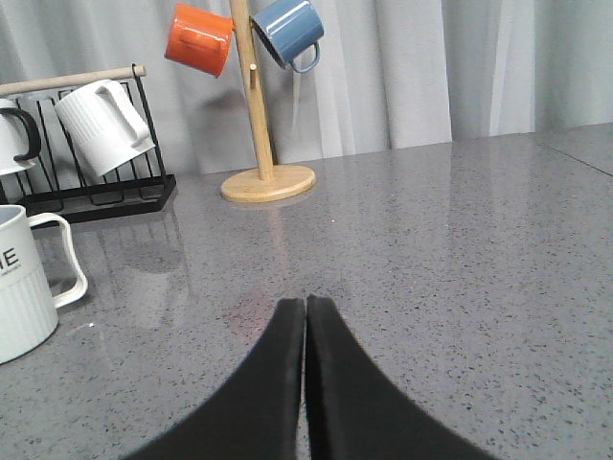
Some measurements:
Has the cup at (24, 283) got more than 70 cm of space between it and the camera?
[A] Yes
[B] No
B
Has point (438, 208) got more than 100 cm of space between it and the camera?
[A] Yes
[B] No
B
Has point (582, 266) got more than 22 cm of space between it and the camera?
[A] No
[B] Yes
B
